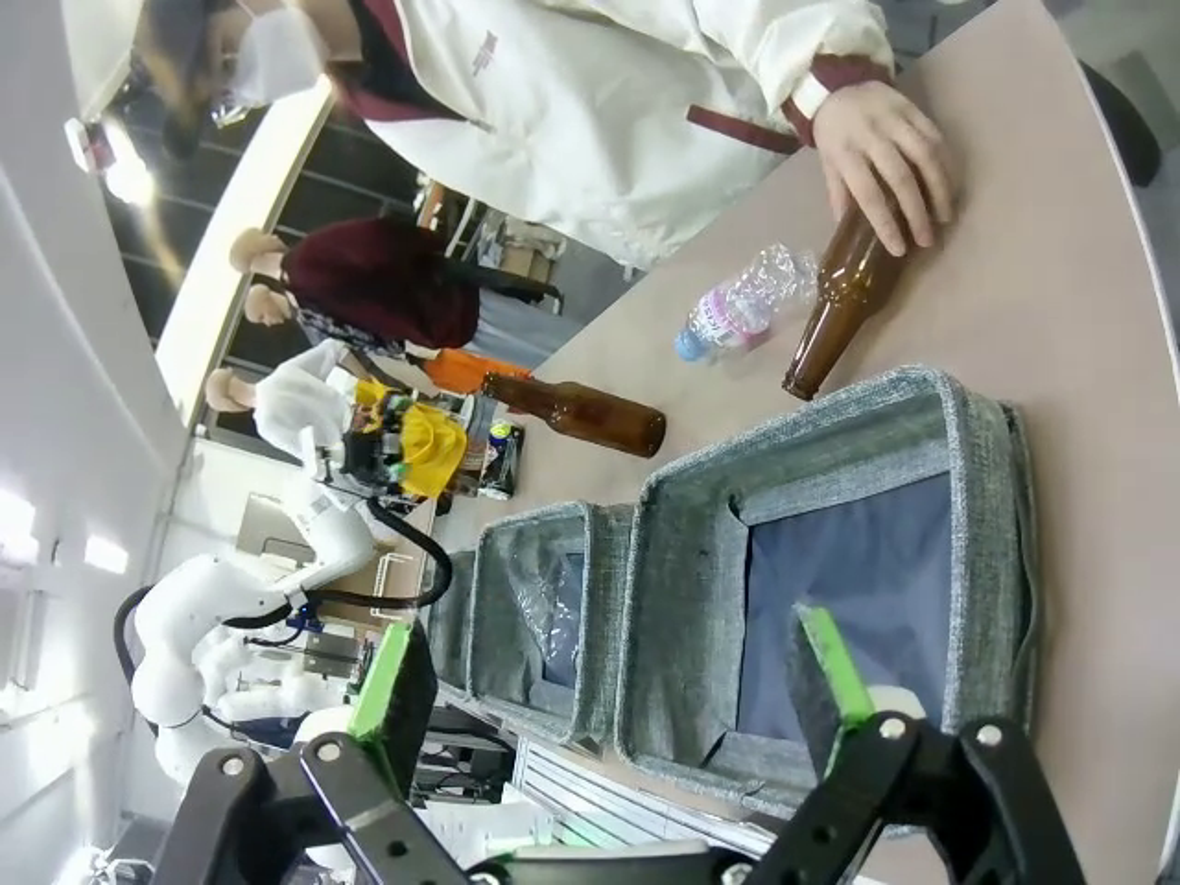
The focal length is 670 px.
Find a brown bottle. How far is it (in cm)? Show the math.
Pixel: (583, 413)
Edge pixels: (483, 381), (662, 438)
Apparent span = √((662 − 483)² + (438 − 381)²) = 188 px
Real span ≈ 19.2 cm
Depth = focal length × real span / apparent span = 670 × 19.2 / 188 = 68.4 cm
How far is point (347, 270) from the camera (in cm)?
217.9
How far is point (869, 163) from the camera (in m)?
0.40
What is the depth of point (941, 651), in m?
0.33
